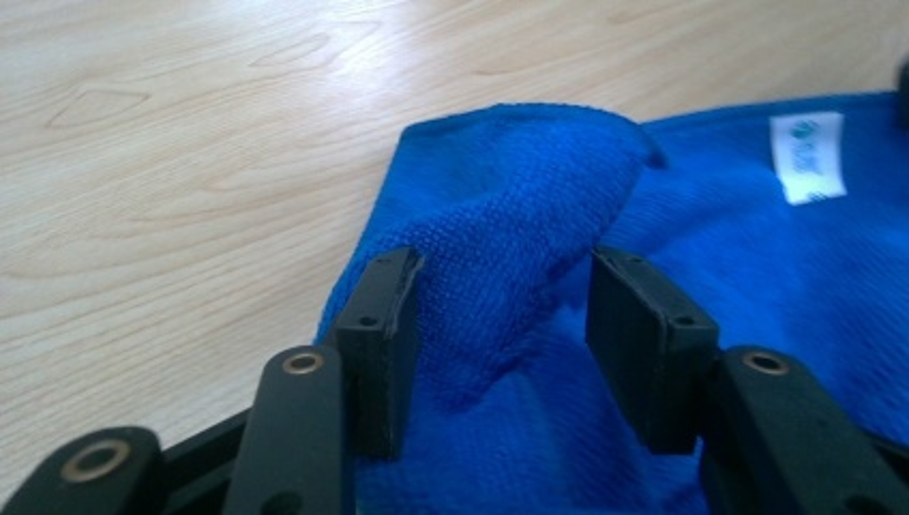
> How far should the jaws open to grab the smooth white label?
1.0 inches
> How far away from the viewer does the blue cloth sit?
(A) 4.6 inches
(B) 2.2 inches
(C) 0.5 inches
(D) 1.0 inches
A
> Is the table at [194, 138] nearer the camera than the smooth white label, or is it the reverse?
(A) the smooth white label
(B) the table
B
